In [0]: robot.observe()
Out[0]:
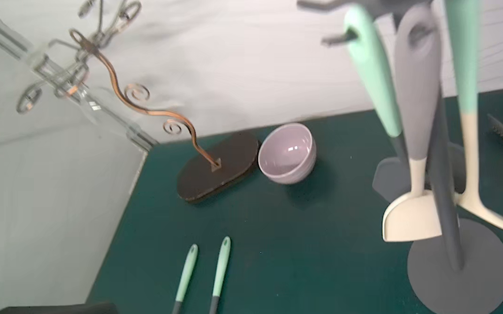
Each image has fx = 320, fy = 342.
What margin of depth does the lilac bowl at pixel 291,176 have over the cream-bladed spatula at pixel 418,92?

About 0.411 metres.

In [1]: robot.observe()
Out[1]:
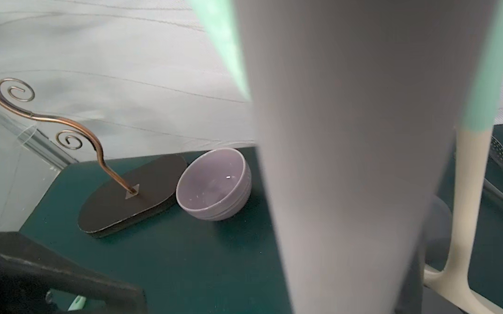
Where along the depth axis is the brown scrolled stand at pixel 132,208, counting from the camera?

About 0.628 metres.

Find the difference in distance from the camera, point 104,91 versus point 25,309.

About 0.468 metres.

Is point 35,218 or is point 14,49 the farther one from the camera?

Point 35,218.

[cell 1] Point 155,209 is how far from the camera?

About 0.610 metres.

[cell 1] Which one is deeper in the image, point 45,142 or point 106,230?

Point 45,142.

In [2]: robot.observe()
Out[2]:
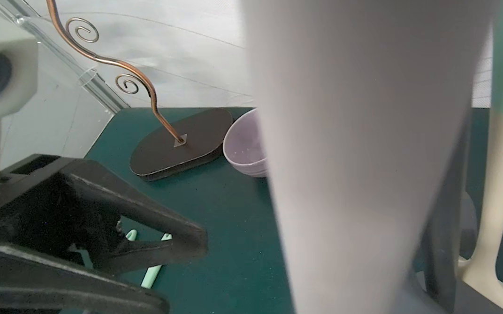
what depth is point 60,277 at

About 0.144 metres.

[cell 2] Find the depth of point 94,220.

About 0.191 metres.

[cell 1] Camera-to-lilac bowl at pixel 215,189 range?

About 0.548 metres.

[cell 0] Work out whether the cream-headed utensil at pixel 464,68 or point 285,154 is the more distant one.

Point 285,154.

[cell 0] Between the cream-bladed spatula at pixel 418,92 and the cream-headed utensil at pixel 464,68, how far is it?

About 0.035 metres.

